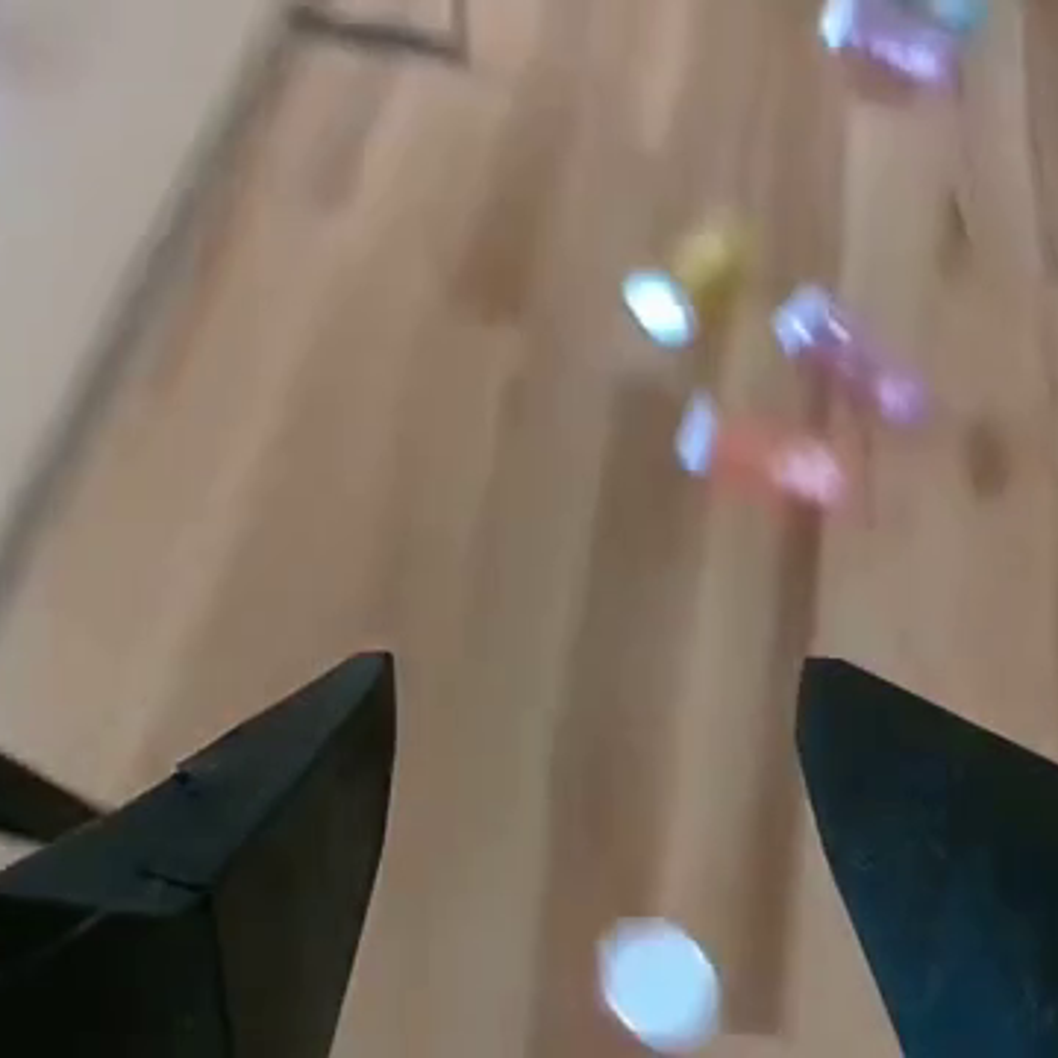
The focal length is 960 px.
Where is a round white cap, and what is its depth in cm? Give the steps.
Location: (656, 968)
Edges: (603, 985), (718, 985)
Size in pixels = 718 − 603 = 115 px
True size ≈ 3.6 cm
Distance = focal length × true size ÷ size in pixels = 960 × 3.6 ÷ 115 = 30.1 cm
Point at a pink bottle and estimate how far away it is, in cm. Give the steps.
Location: (821, 339)
Edges: (786, 304), (915, 424)
Size in pixels = √((915 − 786)² + (424 − 304)²) = 176 px
True size ≈ 7.5 cm
Distance = focal length × true size ÷ size in pixels = 960 × 7.5 ÷ 176 = 40.9 cm
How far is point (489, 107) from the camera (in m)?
0.460
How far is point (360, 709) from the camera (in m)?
0.088
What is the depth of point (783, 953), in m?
0.299
